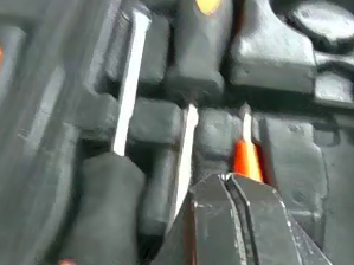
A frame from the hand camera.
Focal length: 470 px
By my estimate, the spot at pixel (314, 164) is 15 centimetres from the camera.
Of the spot at pixel (28, 81) and the spot at pixel (121, 244), the shallower in depth is the spot at pixel (121, 244).
For the spot at pixel (200, 184) versus the spot at pixel (35, 49), closer to the camera is the spot at pixel (200, 184).
The distance separating the spot at pixel (28, 81) and the spot at pixel (200, 184) is roughly 9 centimetres.
